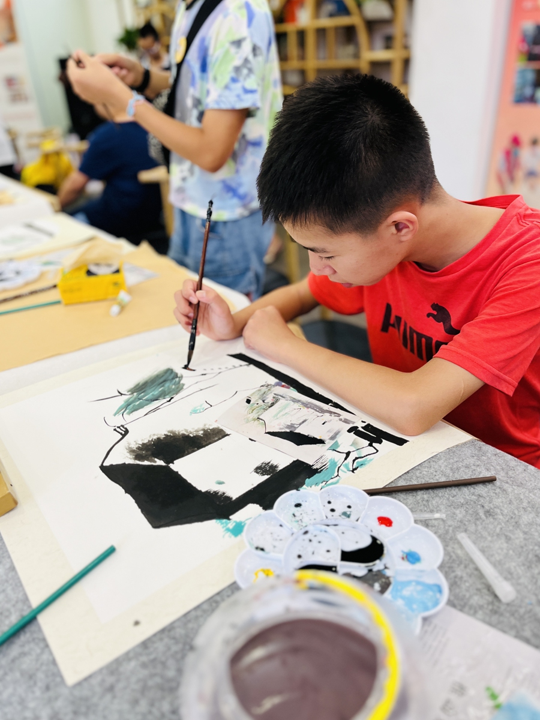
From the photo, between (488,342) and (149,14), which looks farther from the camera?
(149,14)

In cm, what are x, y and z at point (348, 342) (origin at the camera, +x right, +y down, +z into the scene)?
(29, -7, 188)

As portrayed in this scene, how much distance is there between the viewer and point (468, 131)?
259cm

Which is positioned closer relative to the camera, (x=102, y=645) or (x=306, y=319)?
(x=102, y=645)

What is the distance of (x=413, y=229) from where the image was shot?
69 centimetres

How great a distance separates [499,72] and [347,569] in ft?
8.80

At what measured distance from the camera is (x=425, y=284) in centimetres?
82

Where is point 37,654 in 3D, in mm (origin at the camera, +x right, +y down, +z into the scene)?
(-189, 240, 416)

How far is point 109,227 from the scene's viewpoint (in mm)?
2592

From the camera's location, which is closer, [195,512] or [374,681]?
[374,681]

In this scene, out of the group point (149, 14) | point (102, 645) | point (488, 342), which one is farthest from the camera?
point (149, 14)

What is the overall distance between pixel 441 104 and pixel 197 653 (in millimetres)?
2954

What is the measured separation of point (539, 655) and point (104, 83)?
129 cm

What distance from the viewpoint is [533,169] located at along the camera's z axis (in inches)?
96.7

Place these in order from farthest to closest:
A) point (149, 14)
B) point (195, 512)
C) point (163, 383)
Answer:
1. point (149, 14)
2. point (163, 383)
3. point (195, 512)

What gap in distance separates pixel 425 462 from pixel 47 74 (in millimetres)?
6342

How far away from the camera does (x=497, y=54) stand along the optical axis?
2.37m

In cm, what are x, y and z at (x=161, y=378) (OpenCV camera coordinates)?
(-17, 3, 80)

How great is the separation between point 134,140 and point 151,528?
238 centimetres

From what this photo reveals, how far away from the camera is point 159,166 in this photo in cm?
267

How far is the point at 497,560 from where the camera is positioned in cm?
47

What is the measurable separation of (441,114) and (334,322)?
4.88ft

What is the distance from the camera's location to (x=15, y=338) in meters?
0.94
